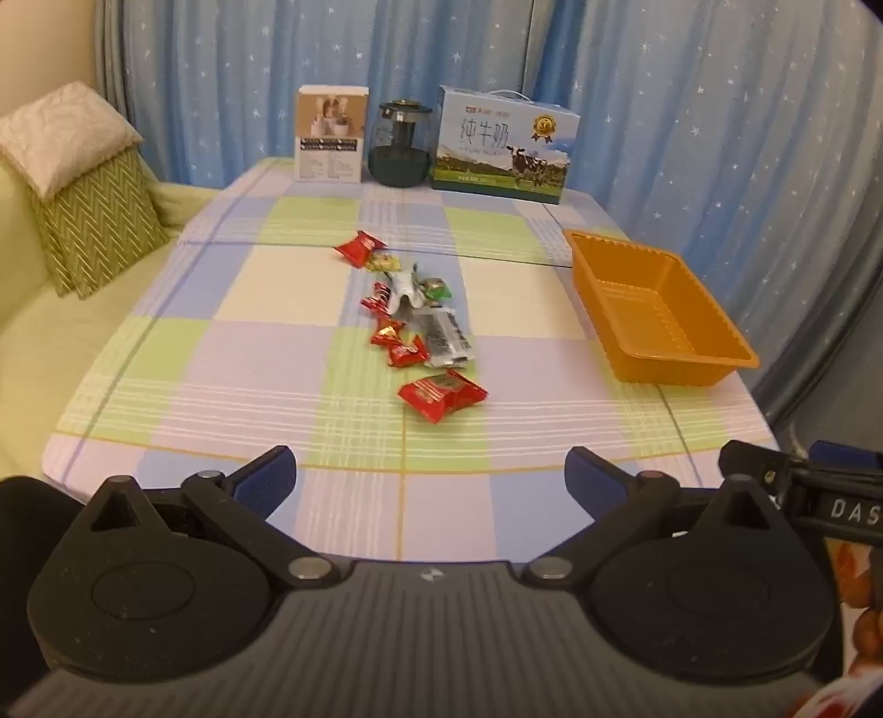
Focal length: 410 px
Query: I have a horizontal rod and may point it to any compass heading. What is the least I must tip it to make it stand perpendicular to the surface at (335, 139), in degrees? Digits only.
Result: 3
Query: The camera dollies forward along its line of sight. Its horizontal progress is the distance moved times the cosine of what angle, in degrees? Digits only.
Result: 43
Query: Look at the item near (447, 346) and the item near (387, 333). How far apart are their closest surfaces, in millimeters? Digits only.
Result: 15
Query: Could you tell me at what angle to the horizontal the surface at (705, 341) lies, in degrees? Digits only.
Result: 75
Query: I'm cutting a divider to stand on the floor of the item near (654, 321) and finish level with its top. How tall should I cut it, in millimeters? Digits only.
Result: 65
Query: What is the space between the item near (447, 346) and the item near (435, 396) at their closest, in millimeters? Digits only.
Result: 10
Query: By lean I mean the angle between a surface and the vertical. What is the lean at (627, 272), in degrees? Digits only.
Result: 15
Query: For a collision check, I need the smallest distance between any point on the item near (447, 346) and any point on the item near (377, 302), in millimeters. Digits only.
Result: 29
